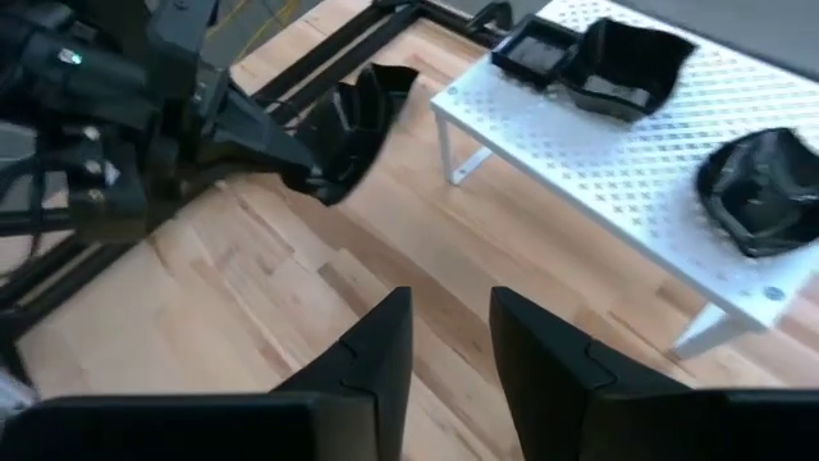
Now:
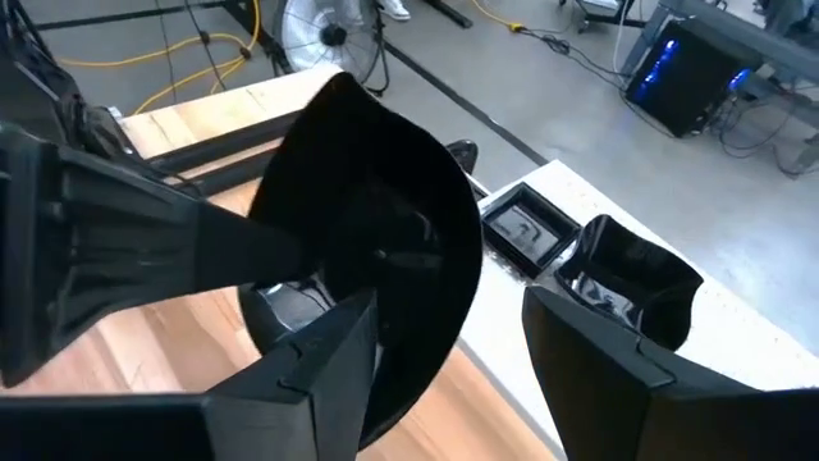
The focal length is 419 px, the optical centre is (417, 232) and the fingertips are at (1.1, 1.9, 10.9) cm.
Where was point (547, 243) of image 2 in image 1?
[554, 57]
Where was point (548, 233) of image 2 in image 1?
[555, 49]
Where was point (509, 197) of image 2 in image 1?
[520, 31]
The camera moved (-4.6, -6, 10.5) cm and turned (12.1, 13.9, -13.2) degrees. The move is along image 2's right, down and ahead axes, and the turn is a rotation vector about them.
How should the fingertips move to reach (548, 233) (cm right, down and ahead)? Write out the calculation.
Same point in image 1: (555, 49)
Lens distortion: small
Corrected for the turn = (555, 49) rotated by (-12.1, -13.9, 13.2) degrees = (469, 174)
Shift in x = 469 - 548 = -79 px
Pixels from centre = 469 - 417 = 52 px
Depth = (focal length * move right - pixels from centre * move ahead) / shift = (419 * (-4.6) - 52 * 10.5) / (-79) = (-1927.4 - 546) / (-79) = -2473.4 / (-79) = 31.3 cm
Right of the camera = (x - centre x) * depth / focal length = (548 - 417) * 31.3 / 419 = 9.8 cm
Down from the camera = (y - centre y) * depth / focal length = (233 - 232) * 31.3 / 419 = 0.1 cm
From the fingertips = (right, down, depth) - fingertips = (9.8, 0.1, 31.3) - (1.1, 1.9, 10.9) = (8.7, -1.8, 20.4) cm
Between the fingers? no
